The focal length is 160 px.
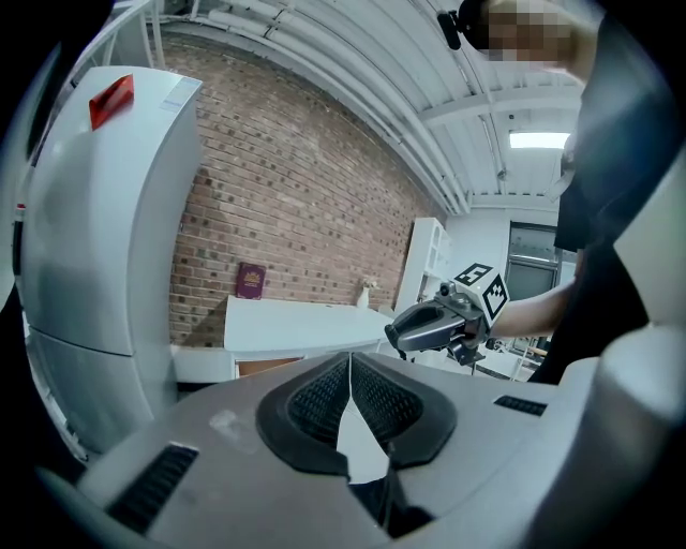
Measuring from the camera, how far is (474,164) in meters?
1.597

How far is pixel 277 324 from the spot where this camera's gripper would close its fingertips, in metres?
0.717

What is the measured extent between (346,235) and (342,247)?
0.108m

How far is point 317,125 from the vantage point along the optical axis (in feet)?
3.182

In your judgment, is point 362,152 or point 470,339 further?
point 362,152

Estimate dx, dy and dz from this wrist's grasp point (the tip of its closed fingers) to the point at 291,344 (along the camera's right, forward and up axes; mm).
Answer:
(-221, 468, -215)

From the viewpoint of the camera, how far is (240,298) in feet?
2.870

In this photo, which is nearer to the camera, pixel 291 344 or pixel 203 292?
pixel 291 344

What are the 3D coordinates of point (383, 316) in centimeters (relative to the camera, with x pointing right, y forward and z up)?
(31.9, 136.2, -36.3)

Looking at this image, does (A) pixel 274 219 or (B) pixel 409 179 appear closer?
(A) pixel 274 219

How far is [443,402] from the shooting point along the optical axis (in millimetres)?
45

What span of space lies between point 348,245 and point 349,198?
0.394 metres

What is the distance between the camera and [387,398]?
65mm

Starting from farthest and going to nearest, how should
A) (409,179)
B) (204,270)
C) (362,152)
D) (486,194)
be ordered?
(486,194) → (409,179) → (362,152) → (204,270)

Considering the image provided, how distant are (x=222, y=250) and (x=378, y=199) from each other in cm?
138.9

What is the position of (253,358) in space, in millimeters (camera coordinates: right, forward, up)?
(-352, 525, -317)

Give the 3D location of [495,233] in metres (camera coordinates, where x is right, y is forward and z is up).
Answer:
(2.395, 2.010, 0.674)

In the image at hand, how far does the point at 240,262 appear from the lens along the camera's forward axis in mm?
883

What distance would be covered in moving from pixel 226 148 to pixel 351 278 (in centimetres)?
132.7

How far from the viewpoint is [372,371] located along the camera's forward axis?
0.254 feet

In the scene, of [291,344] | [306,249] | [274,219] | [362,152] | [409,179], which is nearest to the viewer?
[291,344]

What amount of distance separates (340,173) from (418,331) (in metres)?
1.340

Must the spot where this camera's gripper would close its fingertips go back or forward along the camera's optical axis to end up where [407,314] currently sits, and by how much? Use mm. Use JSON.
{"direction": "forward", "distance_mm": 138}

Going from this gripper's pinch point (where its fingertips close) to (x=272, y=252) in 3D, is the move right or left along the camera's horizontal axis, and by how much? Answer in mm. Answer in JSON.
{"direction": "left", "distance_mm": 488}

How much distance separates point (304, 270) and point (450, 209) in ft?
8.619

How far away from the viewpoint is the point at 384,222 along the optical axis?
5.250 ft

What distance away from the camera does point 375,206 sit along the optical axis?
1.484 m
